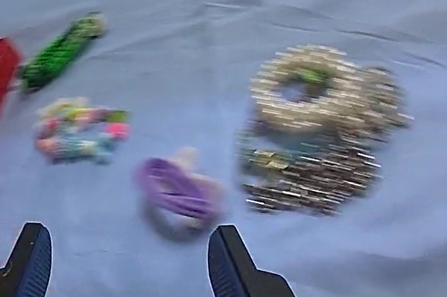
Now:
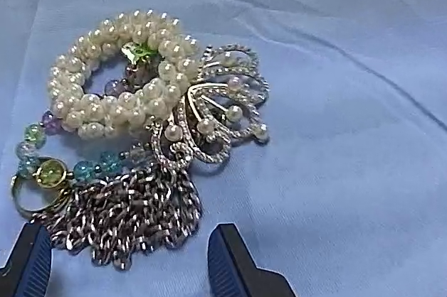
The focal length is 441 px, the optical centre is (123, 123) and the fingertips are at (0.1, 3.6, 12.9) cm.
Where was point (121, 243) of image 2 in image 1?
[330, 198]
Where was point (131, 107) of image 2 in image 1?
[328, 109]
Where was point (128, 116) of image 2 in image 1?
[328, 115]
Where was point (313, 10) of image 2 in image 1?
[420, 39]
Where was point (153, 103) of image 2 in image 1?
[343, 105]
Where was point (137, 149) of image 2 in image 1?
[326, 137]
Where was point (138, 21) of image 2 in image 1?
[307, 52]
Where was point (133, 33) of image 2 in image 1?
[306, 61]
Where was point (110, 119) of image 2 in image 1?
[314, 117]
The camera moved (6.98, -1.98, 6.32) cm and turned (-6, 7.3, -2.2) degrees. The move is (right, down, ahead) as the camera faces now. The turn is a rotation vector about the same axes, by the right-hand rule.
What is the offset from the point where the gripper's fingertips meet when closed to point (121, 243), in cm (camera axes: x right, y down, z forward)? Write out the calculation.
In image 1: (330, 198)
Lens distortion: too large to triangulate
Depth by eye ≈ 13.1 cm
Right of the camera = (x - centre x) * depth / focal length = (121 - 123) * 13.1 / 441 = -0.1 cm
Down from the camera = (y - centre y) * depth / focal length = (243 - 123) * 13.1 / 441 = 3.6 cm
From the fingertips = (right, down, depth) - fingertips = (-0.1, 3.6, 13.1) - (0.1, 3.6, 12.9) = (-0.2, 0.0, 0.2) cm
Between the fingers? yes
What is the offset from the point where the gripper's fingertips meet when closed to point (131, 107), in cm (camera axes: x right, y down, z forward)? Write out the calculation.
In image 1: (328, 109)
Lens distortion: too large to triangulate
Depth by eye ≈ 14.3 cm
Right of the camera = (x - centre x) * depth / focal length = (131 - 123) * 14.3 / 441 = 0.3 cm
Down from the camera = (y - centre y) * depth / focal length = (107 - 123) * 14.3 / 441 = -0.5 cm
From the fingertips = (right, down, depth) - fingertips = (0.3, -0.5, 14.3) - (0.1, 3.6, 12.9) = (0.2, -4.1, 1.4) cm
Between the fingers? no
